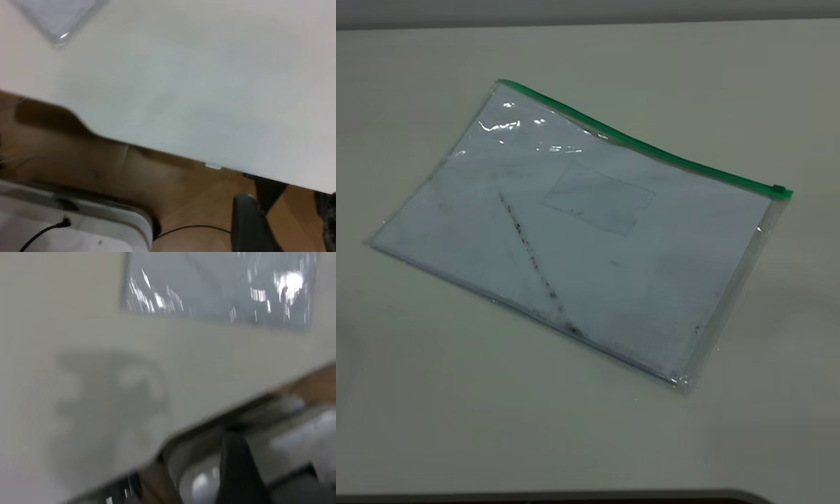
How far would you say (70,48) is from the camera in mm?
429

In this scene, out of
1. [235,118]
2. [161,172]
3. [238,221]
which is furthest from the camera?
[161,172]

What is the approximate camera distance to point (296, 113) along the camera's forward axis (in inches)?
16.74

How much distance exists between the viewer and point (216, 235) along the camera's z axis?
125.0 centimetres

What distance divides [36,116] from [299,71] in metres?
1.070

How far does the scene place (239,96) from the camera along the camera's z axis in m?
0.426

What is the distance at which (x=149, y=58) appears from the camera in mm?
429

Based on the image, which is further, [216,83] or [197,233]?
[197,233]

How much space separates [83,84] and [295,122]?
0.935 ft

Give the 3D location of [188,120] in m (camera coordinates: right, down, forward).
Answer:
(0.031, -0.011, 0.424)

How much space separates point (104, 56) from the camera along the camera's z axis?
428mm

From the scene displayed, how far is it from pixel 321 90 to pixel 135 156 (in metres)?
0.899

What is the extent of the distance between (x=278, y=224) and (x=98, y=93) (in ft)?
3.626

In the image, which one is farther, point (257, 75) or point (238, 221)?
point (257, 75)

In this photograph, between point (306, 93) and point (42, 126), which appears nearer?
point (306, 93)

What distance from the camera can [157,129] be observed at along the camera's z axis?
16.69 inches

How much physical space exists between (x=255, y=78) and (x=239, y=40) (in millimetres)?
55

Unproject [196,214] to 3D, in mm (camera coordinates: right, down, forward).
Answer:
(123, 336, 1254)

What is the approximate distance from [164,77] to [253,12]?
148 mm

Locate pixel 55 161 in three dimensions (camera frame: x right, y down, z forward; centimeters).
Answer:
(-42.9, 12.8, 125.5)

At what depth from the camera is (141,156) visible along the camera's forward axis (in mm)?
1248

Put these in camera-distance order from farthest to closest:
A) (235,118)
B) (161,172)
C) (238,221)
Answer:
(161,172) > (235,118) > (238,221)

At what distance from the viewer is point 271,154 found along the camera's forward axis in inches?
16.59
